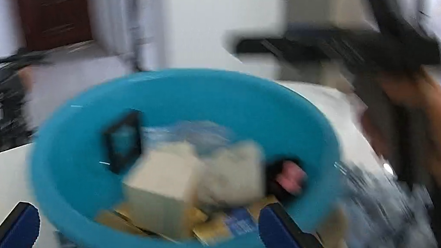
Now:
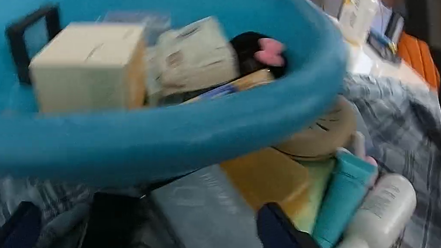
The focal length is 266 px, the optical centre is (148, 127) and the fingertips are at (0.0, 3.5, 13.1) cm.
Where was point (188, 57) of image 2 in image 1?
[230, 181]
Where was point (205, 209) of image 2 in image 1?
out of view
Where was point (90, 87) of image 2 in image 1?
[161, 206]
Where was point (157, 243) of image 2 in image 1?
out of view
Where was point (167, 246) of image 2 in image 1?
out of view
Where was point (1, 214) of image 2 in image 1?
out of view
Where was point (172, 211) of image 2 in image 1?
out of view
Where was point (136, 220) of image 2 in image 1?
out of view
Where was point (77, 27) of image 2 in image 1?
[154, 151]
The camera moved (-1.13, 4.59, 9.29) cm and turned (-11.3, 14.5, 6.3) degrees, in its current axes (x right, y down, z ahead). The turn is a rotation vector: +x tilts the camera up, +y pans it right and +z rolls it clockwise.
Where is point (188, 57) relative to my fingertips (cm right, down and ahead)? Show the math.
In image 1: (230, 181)
Lens distortion: too large to triangulate
Depth ~ 18.5 cm
Right of the camera ~ 2.9 cm
Down from the camera ~ -5.0 cm
From the fingertips = (right, down, depth) - fingertips = (2.9, -5.0, 18.5) - (0.0, 3.5, 13.1) = (2.9, -8.5, 5.4) cm
Between the fingers? no
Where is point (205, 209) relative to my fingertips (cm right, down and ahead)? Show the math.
In image 1: out of view, so can't triangulate
Depth ~ 14.3 cm
Right of the camera ~ 3.2 cm
Down from the camera ~ 4.6 cm
From the fingertips = (right, down, depth) - fingertips = (3.2, 4.6, 14.3) - (0.0, 3.5, 13.1) = (3.2, 1.1, 1.2) cm
Between the fingers? maybe
